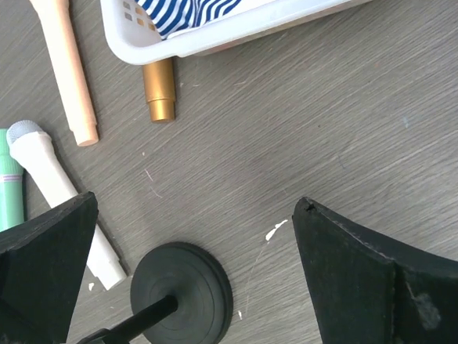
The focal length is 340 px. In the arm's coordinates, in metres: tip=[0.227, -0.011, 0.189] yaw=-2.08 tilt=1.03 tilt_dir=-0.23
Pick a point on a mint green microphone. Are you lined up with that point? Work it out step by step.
Mint green microphone: at (5, 169)
Where the gripper would land if lowered straight down: (280, 198)
Offset right in the picture ≈ -0.334 m
Offset up in the picture ≈ 0.036 m
Picture right, in the arm's axes = (cos(yaw), sin(yaw)) = (cos(-2.08), sin(-2.08)) = (-0.487, -0.873)
Picture up, in the arm's axes = (-sin(yaw), cos(yaw)) = (0.873, -0.487)
Move = offset right × picture right + offset up × picture up = -0.334 × (-0.487, -0.873) + 0.036 × (0.873, -0.487) = (0.194, 0.274) m
New position = tip + move = (0.227, -0.011) + (0.194, 0.274) = (0.421, 0.263) m
Distance to move = √(0.194² + 0.274²) = 0.336 m
Lined up (within 0.02 m)? 0.336 ≥ 0.02, so no
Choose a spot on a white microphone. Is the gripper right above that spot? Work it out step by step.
White microphone: at (30, 142)
Where the gripper would land if lowered straight down: (280, 198)
Offset right in the picture ≈ -0.283 m
Offset up in the picture ≈ 0.066 m
Picture right, in the arm's axes = (cos(yaw), sin(yaw)) = (cos(-2.08), sin(-2.08)) = (-0.487, -0.873)
Picture up, in the arm's axes = (-sin(yaw), cos(yaw)) = (0.873, -0.487)
Move = offset right × picture right + offset up × picture up = -0.283 × (-0.487, -0.873) + 0.066 × (0.873, -0.487) = (0.195, 0.215) m
New position = tip + move = (0.227, -0.011) + (0.195, 0.215) = (0.422, 0.204) m
Distance to move = √(0.195² + 0.215²) = 0.290 m
Lined up (within 0.02 m)? 0.290 ≥ 0.02, so no
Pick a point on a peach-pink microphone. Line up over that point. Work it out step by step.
Peach-pink microphone: at (78, 99)
Where the gripper would land if lowered straight down: (280, 198)
Offset right in the picture ≈ -0.221 m
Offset up in the picture ≈ 0.114 m
Picture right, in the arm's axes = (cos(yaw), sin(yaw)) = (cos(-2.08), sin(-2.08)) = (-0.487, -0.873)
Picture up, in the arm's axes = (-sin(yaw), cos(yaw)) = (0.873, -0.487)
Move = offset right × picture right + offset up × picture up = -0.221 × (-0.487, -0.873) + 0.114 × (0.873, -0.487) = (0.207, 0.137) m
New position = tip + move = (0.227, -0.011) + (0.207, 0.137) = (0.434, 0.126) m
Distance to move = √(0.207² + 0.137²) = 0.248 m
Lined up before the move (within 0.02 m)? 0.248 ≥ 0.02, so no
